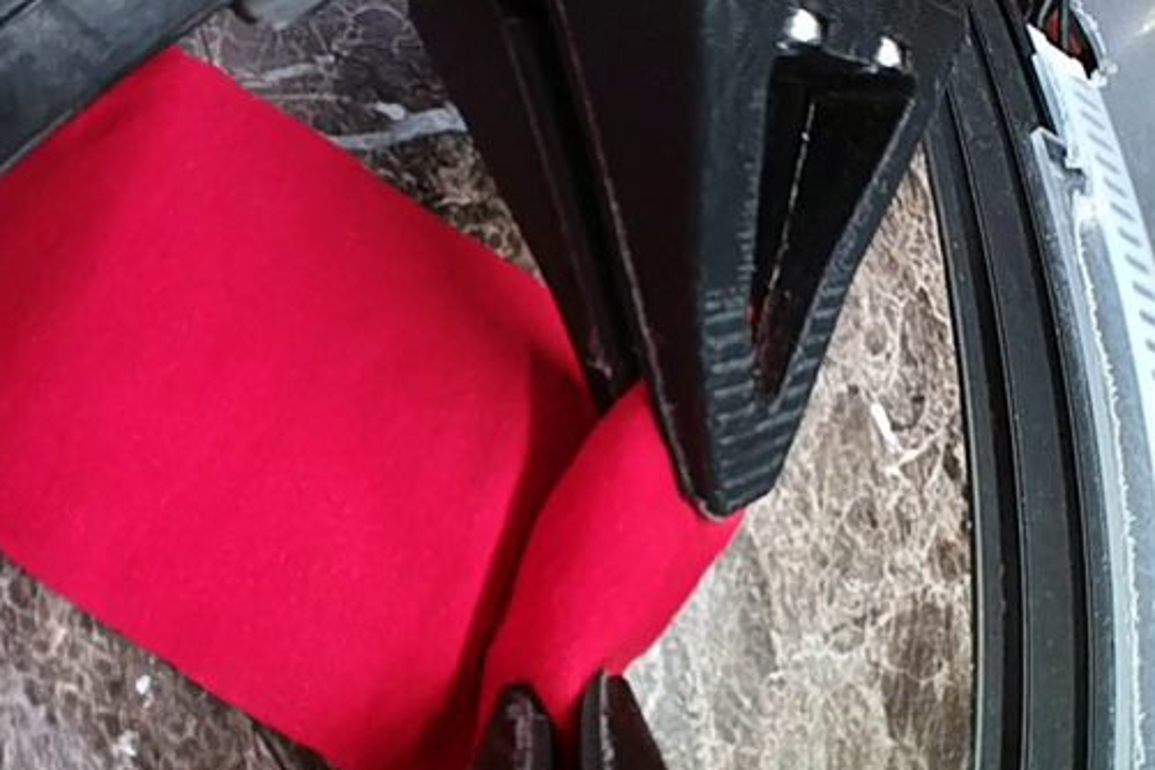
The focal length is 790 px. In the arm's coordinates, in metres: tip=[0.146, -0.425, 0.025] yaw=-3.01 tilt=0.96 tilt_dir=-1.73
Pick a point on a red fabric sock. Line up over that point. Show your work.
Red fabric sock: pixel (273, 420)
Going straight down, the gripper lands at: (522, 701)
Error right in the image ≈ -0.039 m
Error up in the image ≈ 0.036 m
Image right, in the arm's axes = (cos(yaw), sin(yaw)) = (cos(-3.01), sin(-3.01)) = (-0.991, -0.131)
Image up, in the arm's axes = (-sin(yaw), cos(yaw)) = (0.131, -0.991)
Move = error right * image right + error up * image up = -0.039 * (-0.991, -0.131) + 0.036 * (0.131, -0.991) = (0.043, -0.031) m
Goal = tip + move = (0.146, -0.425) + (0.043, -0.031) = (0.189, -0.456) m
Distance to move = sqrt(0.043^2 + (-0.031)^2) = 0.053 m
Lined up to begin with (within 0.02 m)? 0.053 >= 0.02, so no
